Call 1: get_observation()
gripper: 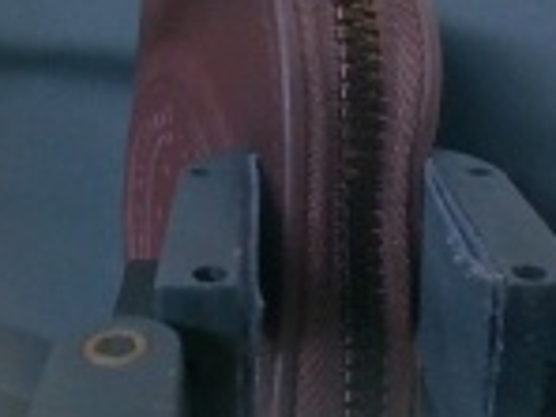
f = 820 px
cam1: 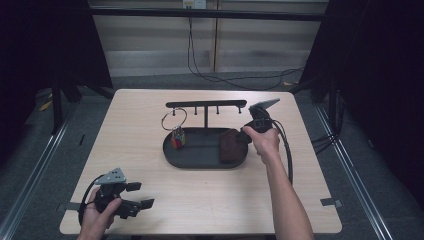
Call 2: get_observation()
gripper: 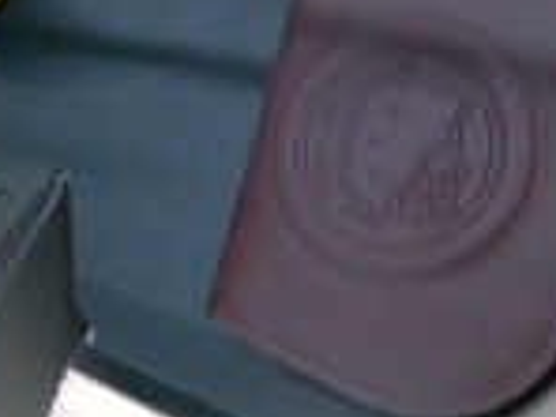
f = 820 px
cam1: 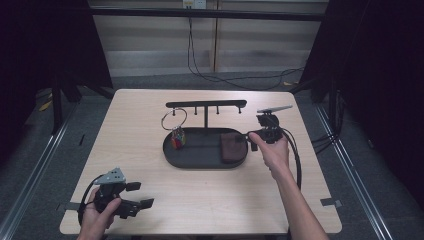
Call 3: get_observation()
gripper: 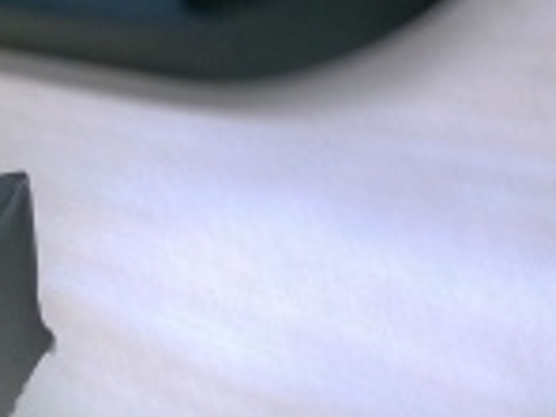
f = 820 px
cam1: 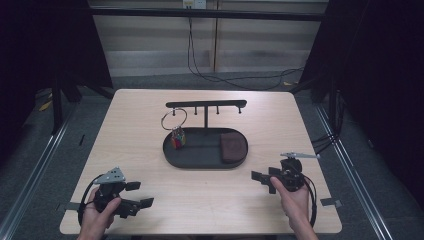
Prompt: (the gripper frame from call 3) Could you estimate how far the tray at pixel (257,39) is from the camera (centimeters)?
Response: 18.7 centimeters

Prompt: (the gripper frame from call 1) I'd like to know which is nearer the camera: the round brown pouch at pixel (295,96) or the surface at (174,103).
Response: the round brown pouch at pixel (295,96)

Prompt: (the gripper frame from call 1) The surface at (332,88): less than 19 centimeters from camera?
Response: yes

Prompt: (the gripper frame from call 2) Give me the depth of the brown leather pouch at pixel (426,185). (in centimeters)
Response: 18.0 centimeters

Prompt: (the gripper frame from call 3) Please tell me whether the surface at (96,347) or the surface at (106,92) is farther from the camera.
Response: the surface at (106,92)

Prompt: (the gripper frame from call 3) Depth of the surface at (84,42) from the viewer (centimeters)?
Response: 21.4 centimeters

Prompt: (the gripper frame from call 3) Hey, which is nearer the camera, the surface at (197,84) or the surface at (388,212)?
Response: the surface at (388,212)

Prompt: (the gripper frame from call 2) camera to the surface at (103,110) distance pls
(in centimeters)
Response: 25.7 centimeters

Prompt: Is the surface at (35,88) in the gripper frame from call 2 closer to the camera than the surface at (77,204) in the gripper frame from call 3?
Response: no

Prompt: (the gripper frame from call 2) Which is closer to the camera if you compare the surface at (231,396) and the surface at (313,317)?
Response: the surface at (313,317)

